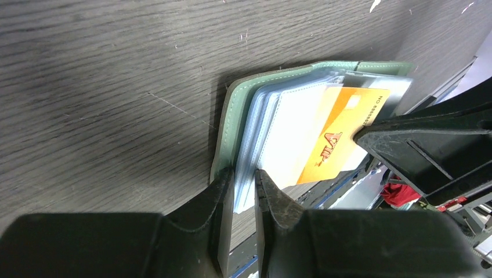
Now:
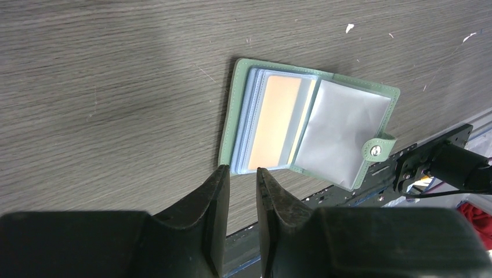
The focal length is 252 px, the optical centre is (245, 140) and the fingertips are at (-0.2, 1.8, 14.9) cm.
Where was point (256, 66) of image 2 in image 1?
[261, 86]
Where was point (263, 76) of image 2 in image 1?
[271, 101]
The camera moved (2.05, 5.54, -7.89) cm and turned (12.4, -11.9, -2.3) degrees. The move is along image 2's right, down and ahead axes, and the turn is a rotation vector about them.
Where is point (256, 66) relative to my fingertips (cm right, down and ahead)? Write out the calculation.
In image 1: (261, 86)
Lens distortion: small
Without the rotation = (261, 86) rotated by (-12.4, 11.9, 2.3) degrees = (315, 142)
Parallax in y = 142 - 66 = 76 px
Pixels from centre = 142 - 140 = 2 px
Depth = (focal length × move down - pixels from centre × move ahead) / parallax = (252 × 5.54 - 2 × (-7.89)) / 76 = (1396.08 - (-15.78)) / 76 = 1411.86 / 76 = 18.6 cm
Right of the camera = (x - centre x) × depth / focal length = (256 - 245) × 18.6 / 252 = 0.8 cm
Down from the camera = (y - centre y) × depth / focal length = (66 - 140) × 18.6 / 252 = -5.5 cm
From the fingertips = (right, down, depth) - fingertips = (0.8, -5.5, 18.6) - (-0.2, 1.8, 14.9) = (1.0, -7.3, 3.7) cm
Between the fingers? no
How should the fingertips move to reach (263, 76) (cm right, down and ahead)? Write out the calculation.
In image 1: (271, 101)
Lens distortion: small
Without the rotation = (271, 101) rotated by (-12.4, 11.9, 2.3) degrees = (326, 158)
Parallax in y = 158 - 76 = 82 px
Pixels from centre = 158 - 140 = 18 px
Depth = (focal length × move down - pixels from centre × move ahead) / parallax = (252 × 5.54 - 18 × (-7.89)) / 82 = (1396.08 - (-142.02)) / 82 = 1538.1 / 82 = 18.8 cm
Right of the camera = (x - centre x) × depth / focal length = (263 - 245) × 18.8 / 252 = 1.3 cm
Down from the camera = (y - centre y) × depth / focal length = (76 - 140) × 18.8 / 252 = -4.8 cm
From the fingertips = (right, down, depth) - fingertips = (1.3, -4.8, 18.8) - (-0.2, 1.8, 14.9) = (1.5, -6.6, 3.9) cm
Between the fingers? no
